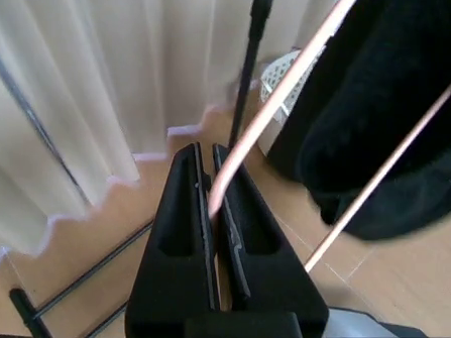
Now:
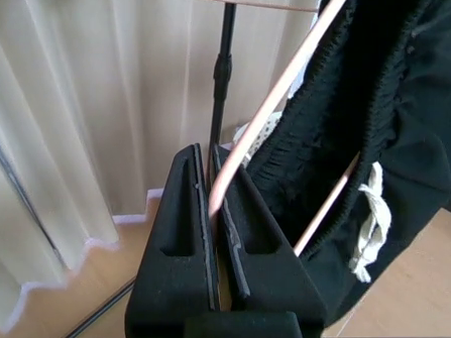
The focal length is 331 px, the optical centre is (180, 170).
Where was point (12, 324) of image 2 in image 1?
[41, 250]
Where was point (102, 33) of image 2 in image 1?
out of view
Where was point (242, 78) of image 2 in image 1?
[279, 7]
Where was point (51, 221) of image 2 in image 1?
[73, 159]
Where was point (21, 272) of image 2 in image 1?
[46, 206]
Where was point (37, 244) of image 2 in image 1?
[60, 181]
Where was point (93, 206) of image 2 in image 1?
[114, 145]
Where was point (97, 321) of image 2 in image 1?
[121, 254]
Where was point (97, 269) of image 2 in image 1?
[118, 205]
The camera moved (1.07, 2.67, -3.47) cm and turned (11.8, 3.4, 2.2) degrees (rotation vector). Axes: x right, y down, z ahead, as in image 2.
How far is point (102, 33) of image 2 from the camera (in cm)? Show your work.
Match in image 1: out of view, so can't triangulate
Estimated depth ≈ 71.7 cm
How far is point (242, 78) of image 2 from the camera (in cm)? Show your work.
Match in image 1: (279, 7)
Lens distortion: small
Without the rotation = (279, 7) rotated by (-11.8, -3.4, -2.2) degrees = (247, 84)
Parallax in y = 84 − 78 = 6 px, too small to triangulate
Estimated depth ≈ 112.9 cm
